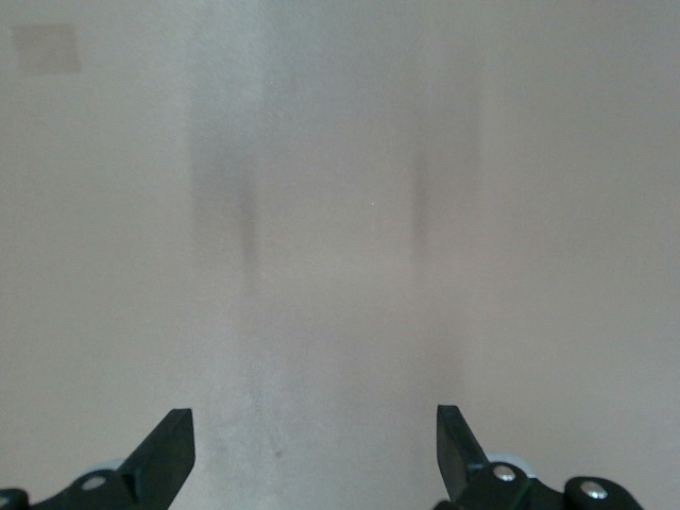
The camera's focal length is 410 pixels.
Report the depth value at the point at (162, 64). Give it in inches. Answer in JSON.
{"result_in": 8.2}
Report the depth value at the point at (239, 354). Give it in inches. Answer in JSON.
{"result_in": 9.1}
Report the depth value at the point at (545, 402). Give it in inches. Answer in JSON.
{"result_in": 10.0}
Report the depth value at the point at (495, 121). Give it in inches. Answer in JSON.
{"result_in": 9.1}
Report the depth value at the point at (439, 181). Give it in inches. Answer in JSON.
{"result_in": 9.1}
